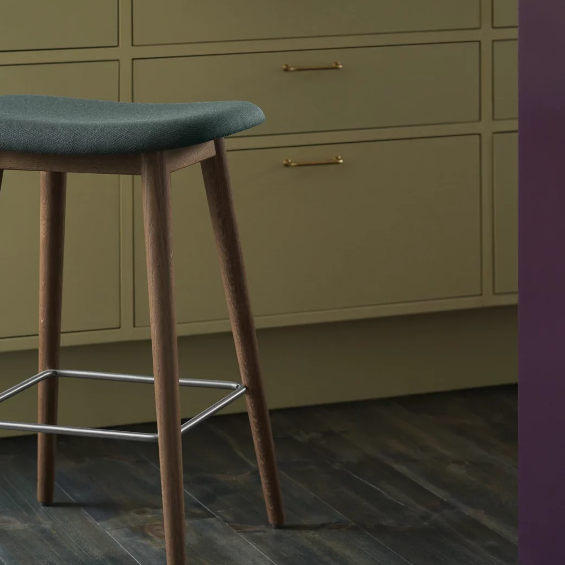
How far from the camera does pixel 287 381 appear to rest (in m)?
4.99

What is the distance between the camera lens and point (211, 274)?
468 cm

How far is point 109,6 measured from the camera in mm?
4394

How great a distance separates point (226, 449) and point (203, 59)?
75cm

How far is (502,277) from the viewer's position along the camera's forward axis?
16.5ft

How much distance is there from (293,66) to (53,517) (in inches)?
44.4

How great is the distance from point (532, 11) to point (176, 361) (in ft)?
2.37

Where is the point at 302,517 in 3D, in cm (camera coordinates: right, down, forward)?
(3, 40, 397)

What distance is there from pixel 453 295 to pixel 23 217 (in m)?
1.03

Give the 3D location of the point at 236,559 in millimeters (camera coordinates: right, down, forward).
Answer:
(-71, 433, 3691)

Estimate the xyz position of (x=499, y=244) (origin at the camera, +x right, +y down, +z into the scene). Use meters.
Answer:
(0.46, -0.08, 5.01)

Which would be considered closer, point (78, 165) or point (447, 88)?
point (78, 165)

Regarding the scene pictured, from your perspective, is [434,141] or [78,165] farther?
[434,141]

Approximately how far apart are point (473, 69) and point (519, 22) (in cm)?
187

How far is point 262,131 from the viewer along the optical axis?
182 inches

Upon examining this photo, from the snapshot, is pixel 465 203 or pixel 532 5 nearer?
pixel 532 5

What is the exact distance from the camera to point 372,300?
4.90 metres

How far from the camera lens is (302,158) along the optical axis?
471 cm

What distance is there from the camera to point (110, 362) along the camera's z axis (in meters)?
4.77

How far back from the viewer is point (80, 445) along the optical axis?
4621mm

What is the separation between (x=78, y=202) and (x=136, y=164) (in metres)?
1.26
